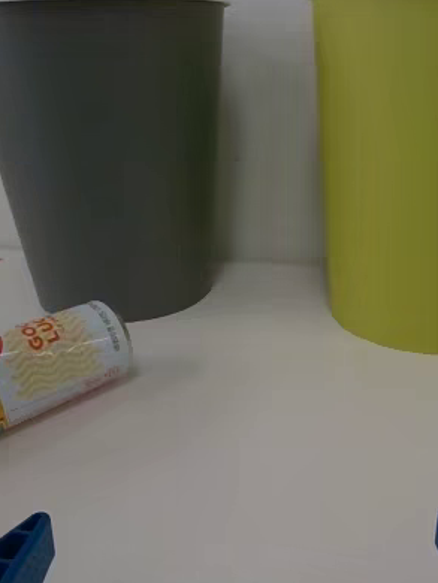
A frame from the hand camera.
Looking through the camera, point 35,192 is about 0.44 m away.
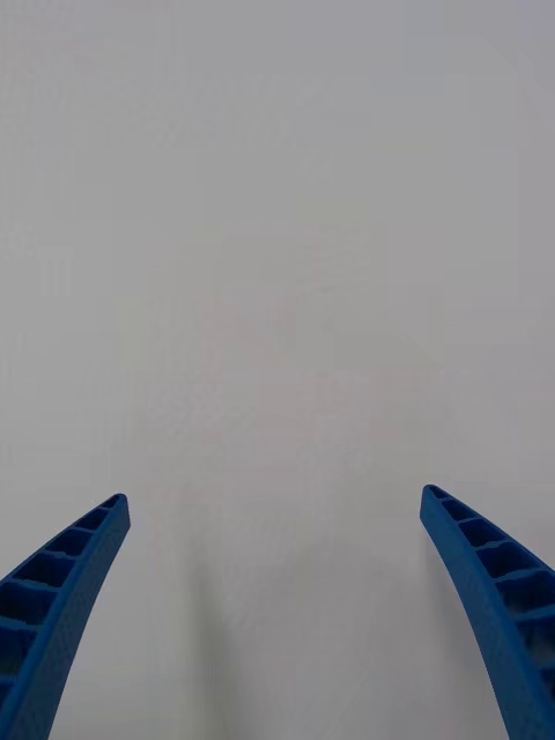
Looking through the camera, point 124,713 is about 0.20 m away.
